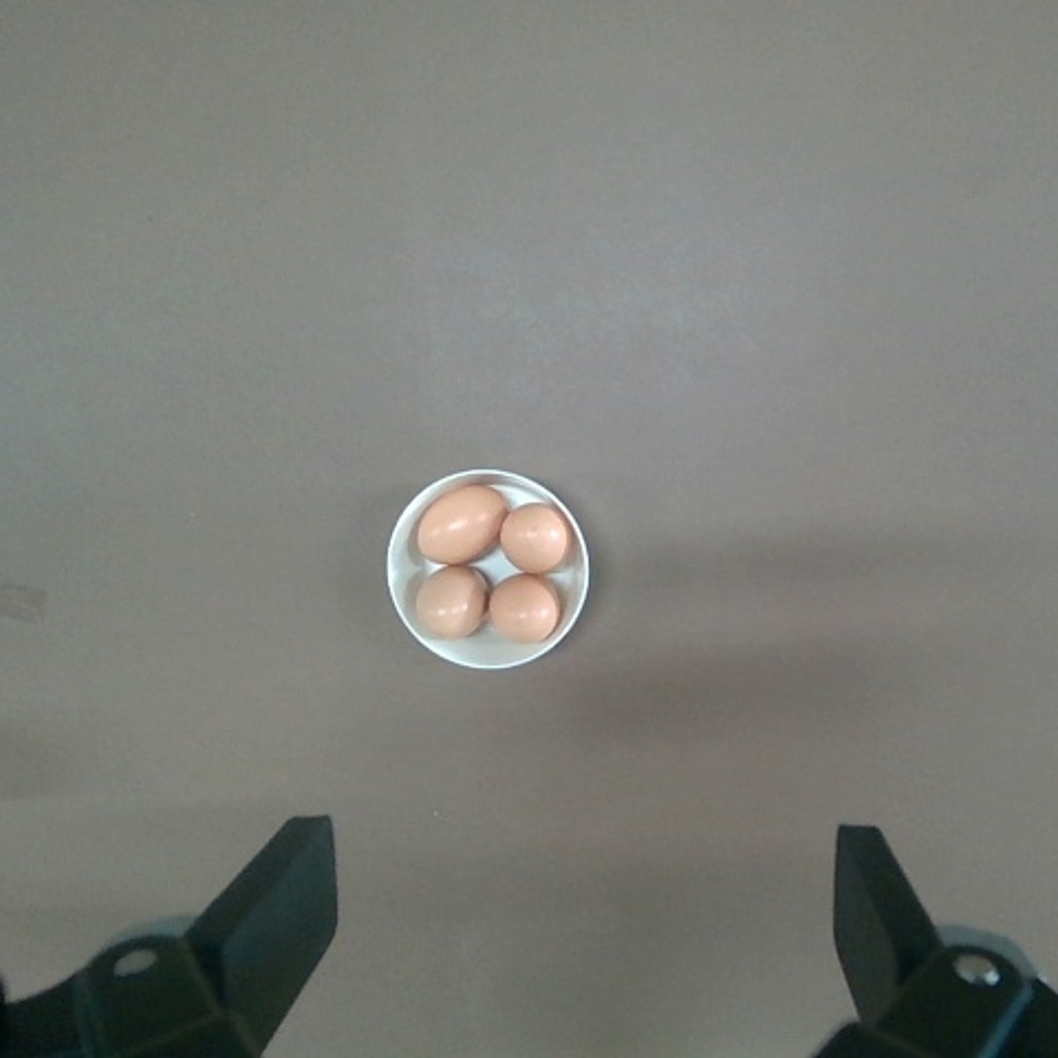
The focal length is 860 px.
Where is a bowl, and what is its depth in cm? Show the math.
Position in the image: (483, 649)
Opposite edges: (386, 569), (587, 569)
Size in pixels = 587 - 386 = 201 px
Real size ≈ 12.1 cm
Depth = focal length × real size / size in pixels = 860 × 12.1 / 201 = 51.8 cm
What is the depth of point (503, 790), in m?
0.57
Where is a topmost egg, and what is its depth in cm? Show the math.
Position in the image: (459, 527)
Opposite edges: (419, 524), (501, 524)
Size in pixels = 501 - 419 = 82 px
Real size ≈ 4.8 cm
Depth = focal length × real size / size in pixels = 860 × 4.8 / 82 = 50.3 cm
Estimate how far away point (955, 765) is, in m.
0.57
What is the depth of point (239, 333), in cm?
53.2
